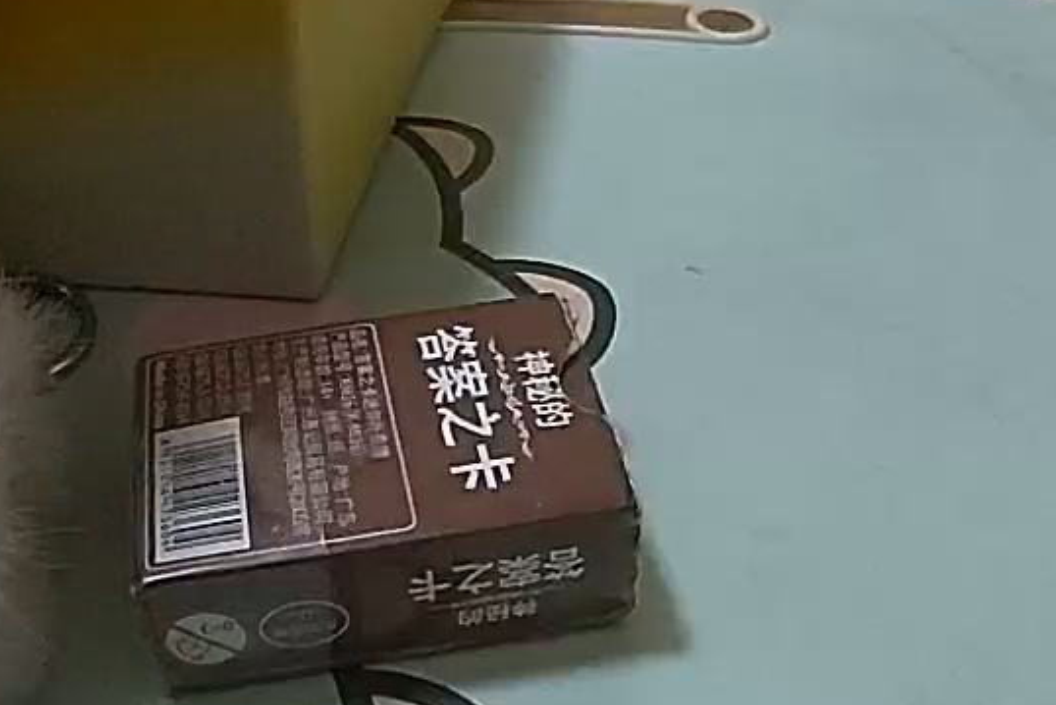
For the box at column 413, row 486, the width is 5 centimetres.
